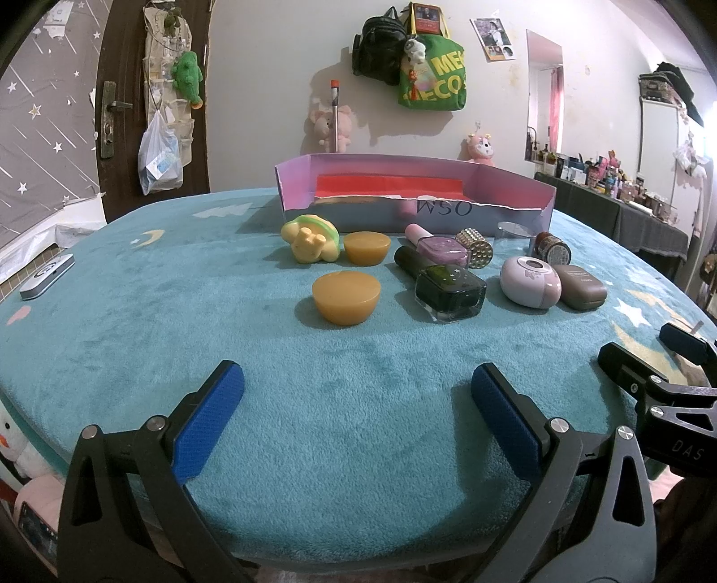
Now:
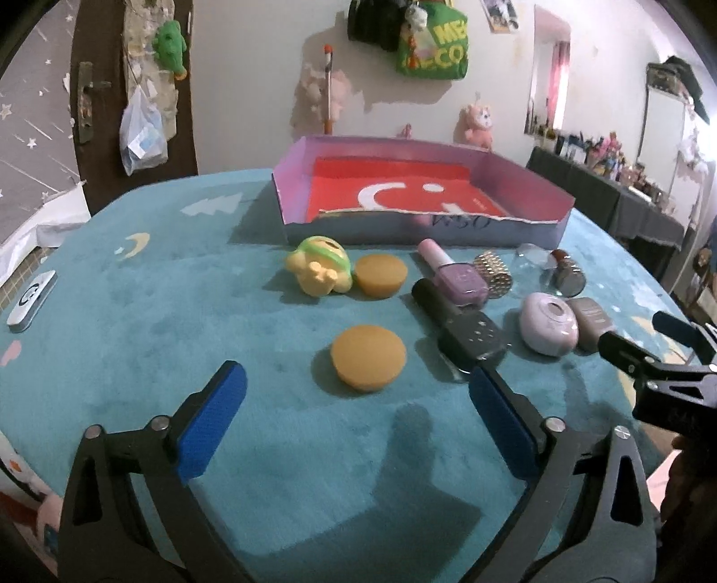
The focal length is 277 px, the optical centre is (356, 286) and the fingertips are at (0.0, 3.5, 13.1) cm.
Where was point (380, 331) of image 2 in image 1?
[360, 274]
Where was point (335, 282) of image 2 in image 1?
[324, 246]
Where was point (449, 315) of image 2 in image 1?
[426, 267]
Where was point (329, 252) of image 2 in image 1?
[319, 222]
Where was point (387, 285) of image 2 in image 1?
[371, 250]
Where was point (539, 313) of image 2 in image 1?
[517, 266]
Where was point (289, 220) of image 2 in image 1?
[289, 207]
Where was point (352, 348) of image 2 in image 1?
[332, 285]
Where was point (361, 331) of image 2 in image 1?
[341, 273]
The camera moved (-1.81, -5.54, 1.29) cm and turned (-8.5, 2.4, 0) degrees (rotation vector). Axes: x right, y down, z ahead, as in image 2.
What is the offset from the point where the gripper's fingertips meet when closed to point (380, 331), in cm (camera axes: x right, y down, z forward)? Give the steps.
Same point in image 1: (360, 274)
Lens distortion: small
Without the rotation = (360, 274) rotated by (8.5, -2.4, 0) degrees = (348, 232)
Parallax in y = 232 - 331 = -99 px
Pixels from centre = 232 - 286 = -54 px
Depth = (focal length * move down - pixels from centre * move ahead) / parallax = (277 * (-5.54) - (-54) * 1.29) / (-99) = (-1534.58 - (-69.66)) / (-99) = -1464.92 / (-99) = 14.8 cm
Right of the camera = (x - centre x) * depth / focal length = (380 - 356) * 14.8 / 277 = 1.3 cm
Down from the camera = (y - centre y) * depth / focal length = (331 - 286) * 14.8 / 277 = 2.4 cm
Offset = (right, down, depth) - fingertips = (1.3, 2.4, 14.8) - (0.0, 3.5, 13.1) = (1.3, -1.1, 1.7) cm
Between the fingers? no
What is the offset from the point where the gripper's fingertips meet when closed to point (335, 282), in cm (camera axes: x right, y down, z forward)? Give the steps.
Same point in image 1: (324, 246)
Lens distortion: small
Without the rotation = (324, 246) rotated by (8.5, -2.4, 0) degrees = (311, 202)
Parallax in y = 202 - 282 = -80 px
Pixels from centre = 202 - 286 = -84 px
Depth = (focal length * move down - pixels from centre * move ahead) / parallax = (277 * (-5.54) - (-84) * 1.29) / (-80) = (-1534.58 - (-108.36)) / (-80) = -1426.22 / (-80) = 17.8 cm
Right of the camera = (x - centre x) * depth / focal length = (335 - 356) * 17.8 / 277 = -1.3 cm
Down from the camera = (y - centre y) * depth / focal length = (282 - 286) * 17.8 / 277 = -0.3 cm
Offset = (right, down, depth) - fingertips = (-1.3, -0.3, 17.8) - (0.0, 3.5, 13.1) = (-1.3, -3.8, 4.7) cm
Between the fingers? no
